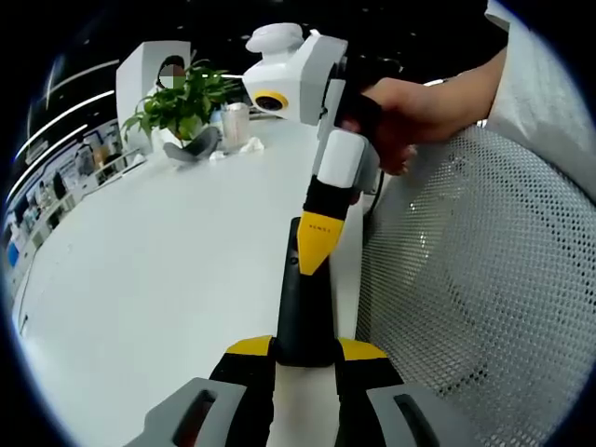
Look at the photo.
- Could you estimate how far the remote control at (303, 312) is from the camera (millimetres)?
- The remote control at (303, 312) sits 126 mm from the camera.
- How far off is the potted plant at (181, 101) from whoever took this picture (millimetres)?
- Looking through the camera, the potted plant at (181, 101) is about 370 mm away.
- Please tell me the depth of the white bench at (158, 279) as seen from the camera. Measure in millimetres.
- The range from the camera to the white bench at (158, 279) is 160 mm.
- In this photo, does pixel (337, 166) lie less than 68 mm from the point the shot was taken from? Return a boolean.
- False
- Which is the closer of the two, pixel (238, 286) or pixel (190, 254)?
- Measured from the camera, the closer of pixel (238, 286) and pixel (190, 254) is pixel (238, 286).
- Work out how far pixel (332, 383) is from the camera's viewpoint. Measure in millimetres.
- In camera coordinates, pixel (332, 383) has a depth of 100 mm.
- Does pixel (148, 183) fall at a range of less than 700 mm from the camera? Return a boolean.
- True
